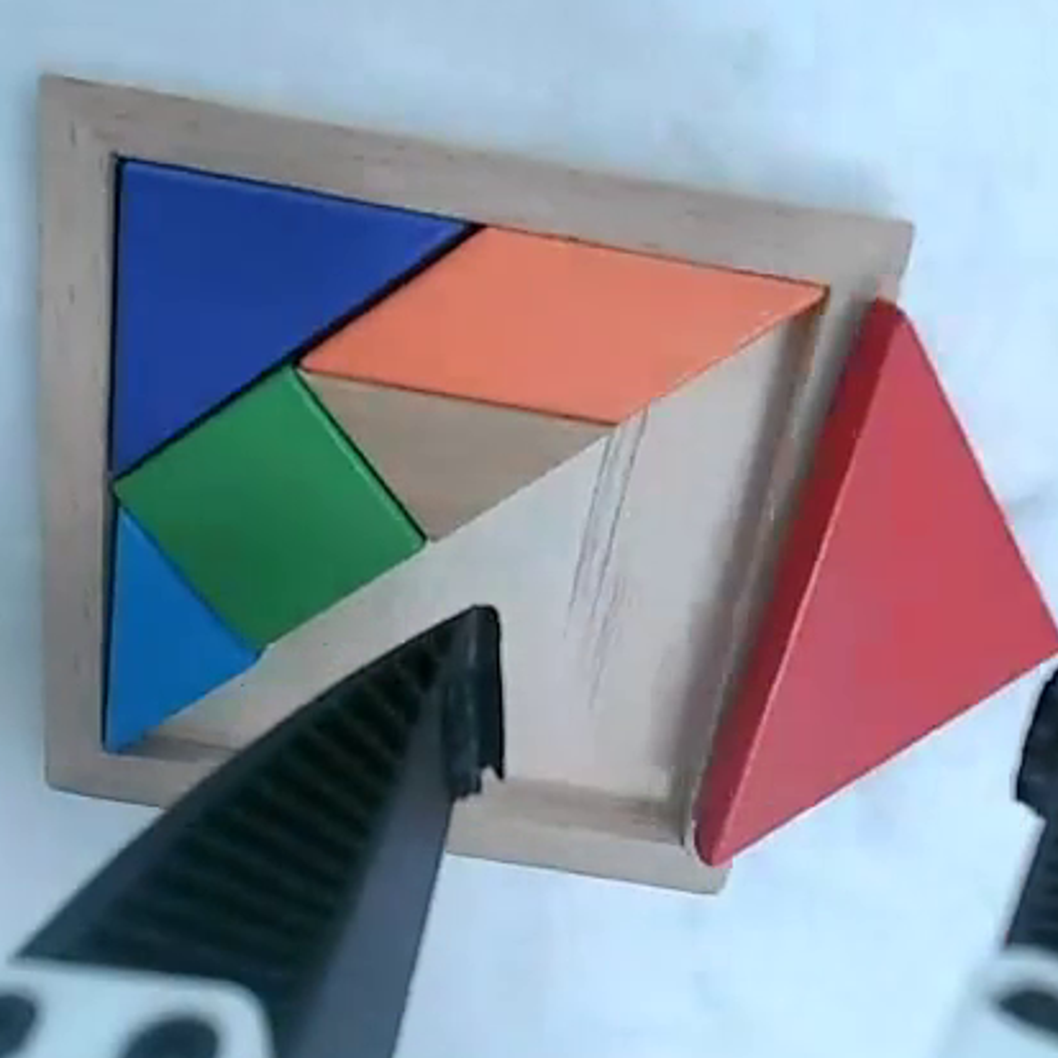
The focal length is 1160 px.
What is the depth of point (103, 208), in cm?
17.4
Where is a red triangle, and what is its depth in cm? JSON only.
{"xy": [874, 585], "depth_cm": 18.5}
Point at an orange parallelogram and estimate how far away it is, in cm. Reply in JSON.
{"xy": [554, 326], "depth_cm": 17.3}
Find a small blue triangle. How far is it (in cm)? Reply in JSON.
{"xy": [157, 636], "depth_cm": 19.9}
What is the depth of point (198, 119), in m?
0.166
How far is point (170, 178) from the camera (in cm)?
17.0
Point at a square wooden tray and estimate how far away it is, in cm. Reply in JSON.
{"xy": [475, 165], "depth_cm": 16.4}
